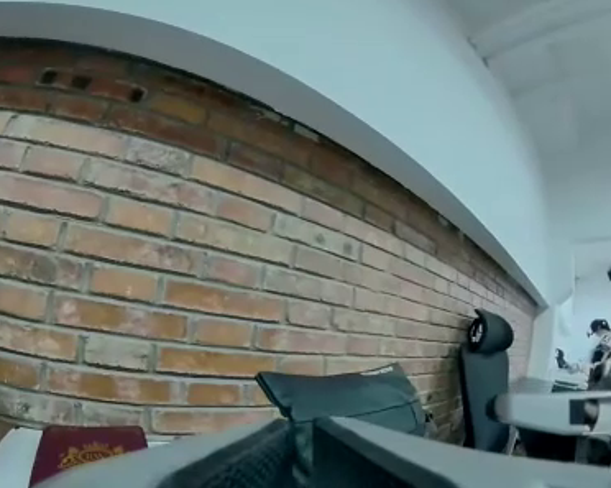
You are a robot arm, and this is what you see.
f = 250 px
[request] Is pixel (475, 439) at a shallower depth than the bag seen at (347, 391)?
[reply] No
[request] Order pixel (243, 151) and pixel (365, 298) by distance to the camera: which is closest?
[reply] pixel (243, 151)
[request] The bag seen at (347, 391) is how far from pixel (322, 240), in cm?
[reply] 35.9
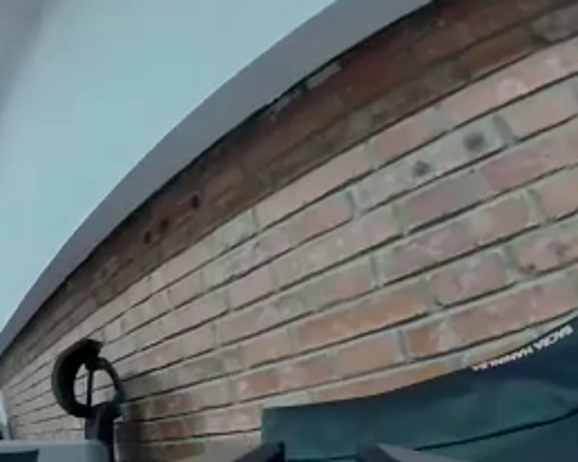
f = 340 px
[request] Is the bag seen at (503, 398) at a shallower depth than pixel (106, 255)?
[reply] Yes
[request] Order pixel (409, 344) and pixel (291, 340) by distance to the camera: which is closest?
[reply] pixel (409, 344)
[request] The bag seen at (503, 398) is how far from pixel (409, 344), in cm?
[reply] 26.0
